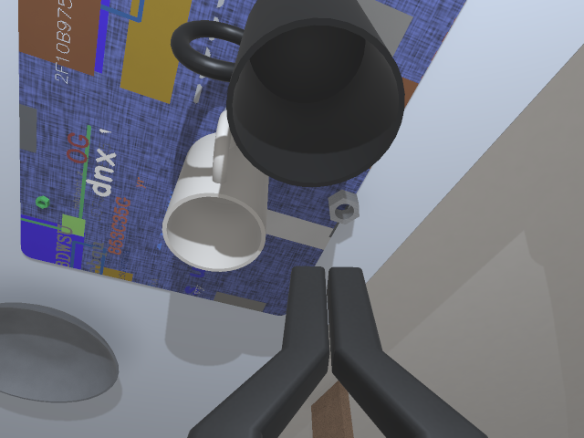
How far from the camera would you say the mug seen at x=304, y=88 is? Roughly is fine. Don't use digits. Thirty-two centimetres.
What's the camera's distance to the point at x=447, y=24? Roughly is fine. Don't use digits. Twenty-nine centimetres.
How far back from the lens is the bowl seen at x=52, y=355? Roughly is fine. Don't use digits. Fifty-two centimetres.
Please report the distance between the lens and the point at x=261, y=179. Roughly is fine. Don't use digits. Thirty-two centimetres.
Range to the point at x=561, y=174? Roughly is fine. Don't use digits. One hundred forty-four centimetres.
